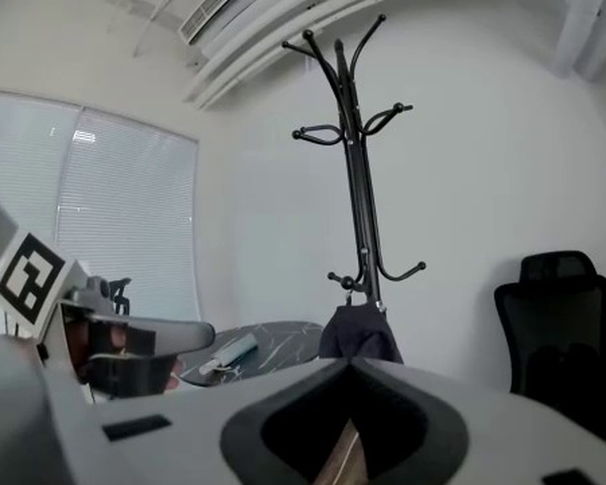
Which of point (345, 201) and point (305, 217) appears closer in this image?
point (345, 201)

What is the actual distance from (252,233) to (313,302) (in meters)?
0.736

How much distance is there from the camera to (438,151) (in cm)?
82.2

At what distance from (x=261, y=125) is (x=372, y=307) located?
184.3 centimetres

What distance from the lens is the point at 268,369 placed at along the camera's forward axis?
2.286 ft

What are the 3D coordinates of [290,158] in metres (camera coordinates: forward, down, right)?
(1.431, -0.602, -0.103)

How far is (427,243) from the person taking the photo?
2.768ft

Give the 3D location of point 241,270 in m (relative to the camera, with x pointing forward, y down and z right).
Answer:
(1.680, 0.222, -0.509)

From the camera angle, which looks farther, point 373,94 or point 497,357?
point 373,94

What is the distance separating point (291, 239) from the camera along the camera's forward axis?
4.491ft

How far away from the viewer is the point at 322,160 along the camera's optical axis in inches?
49.44

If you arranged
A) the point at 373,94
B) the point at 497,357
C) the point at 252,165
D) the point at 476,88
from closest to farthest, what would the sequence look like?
1. the point at 497,357
2. the point at 476,88
3. the point at 373,94
4. the point at 252,165

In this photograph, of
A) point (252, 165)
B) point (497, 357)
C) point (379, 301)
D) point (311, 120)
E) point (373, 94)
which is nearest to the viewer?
point (379, 301)

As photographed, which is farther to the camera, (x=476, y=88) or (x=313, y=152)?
(x=313, y=152)

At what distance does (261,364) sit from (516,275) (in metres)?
1.161

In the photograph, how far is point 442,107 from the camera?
2.642 ft

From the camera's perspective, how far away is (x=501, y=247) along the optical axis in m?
0.627

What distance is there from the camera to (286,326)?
1222mm

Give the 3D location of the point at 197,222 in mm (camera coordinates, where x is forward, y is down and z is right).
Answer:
(1754, -176, -929)

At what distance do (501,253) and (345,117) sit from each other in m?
0.859

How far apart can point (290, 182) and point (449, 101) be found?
1.090 meters

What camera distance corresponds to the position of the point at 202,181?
6.031 feet

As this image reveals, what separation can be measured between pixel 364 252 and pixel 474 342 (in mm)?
841
